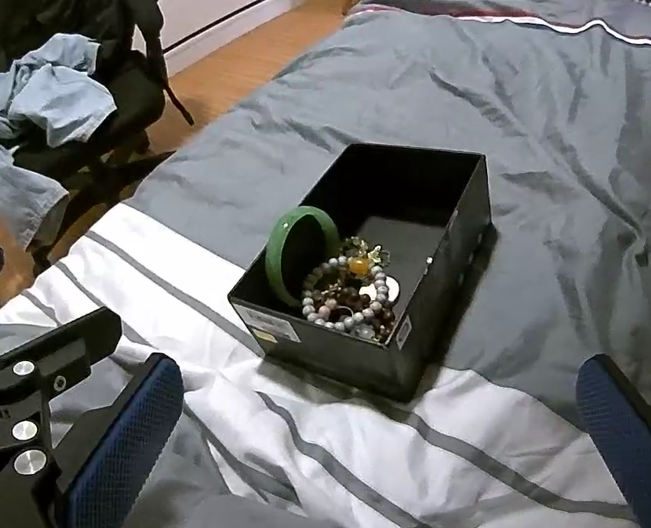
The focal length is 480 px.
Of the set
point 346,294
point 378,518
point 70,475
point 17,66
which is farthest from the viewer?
point 17,66

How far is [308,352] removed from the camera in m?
0.308

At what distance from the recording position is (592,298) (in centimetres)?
29.5

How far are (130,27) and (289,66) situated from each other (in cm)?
73.0

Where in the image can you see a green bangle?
[296, 241]

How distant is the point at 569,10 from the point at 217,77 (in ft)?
5.406

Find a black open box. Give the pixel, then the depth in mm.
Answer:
[464, 237], 324 mm

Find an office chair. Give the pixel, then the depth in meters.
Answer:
(136,93), 1.011 meters

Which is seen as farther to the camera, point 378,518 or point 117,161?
point 117,161

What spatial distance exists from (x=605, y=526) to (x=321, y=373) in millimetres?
207

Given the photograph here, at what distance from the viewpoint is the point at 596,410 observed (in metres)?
0.095

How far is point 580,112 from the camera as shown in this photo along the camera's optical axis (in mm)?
415

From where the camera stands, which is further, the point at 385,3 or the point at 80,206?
the point at 80,206

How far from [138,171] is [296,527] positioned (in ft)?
4.464

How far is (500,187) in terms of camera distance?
0.390 meters

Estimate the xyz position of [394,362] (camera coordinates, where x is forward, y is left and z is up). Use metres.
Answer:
(0.264, -0.037, -0.055)

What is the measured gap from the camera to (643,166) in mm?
353

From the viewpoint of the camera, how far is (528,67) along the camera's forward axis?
48.6cm

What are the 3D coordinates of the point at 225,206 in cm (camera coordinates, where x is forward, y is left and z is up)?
(45.3, 9.6, 5.4)

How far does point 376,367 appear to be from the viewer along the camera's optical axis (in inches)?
10.81
